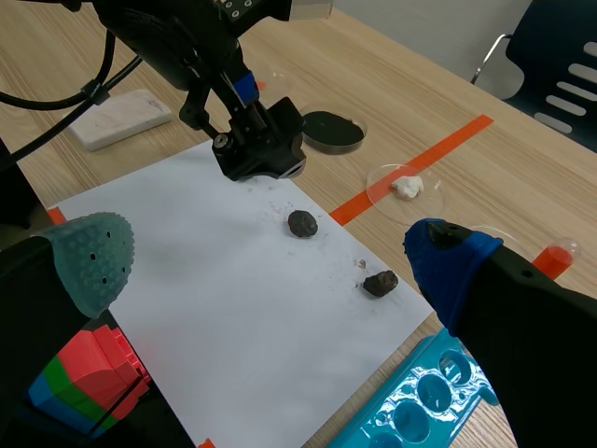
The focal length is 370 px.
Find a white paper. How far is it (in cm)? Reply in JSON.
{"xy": [249, 321], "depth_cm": 29.4}
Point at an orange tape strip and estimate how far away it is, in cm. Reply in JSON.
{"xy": [355, 205], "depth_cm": 38.9}
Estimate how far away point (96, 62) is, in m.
0.49
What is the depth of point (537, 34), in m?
0.95
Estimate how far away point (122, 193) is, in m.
0.36
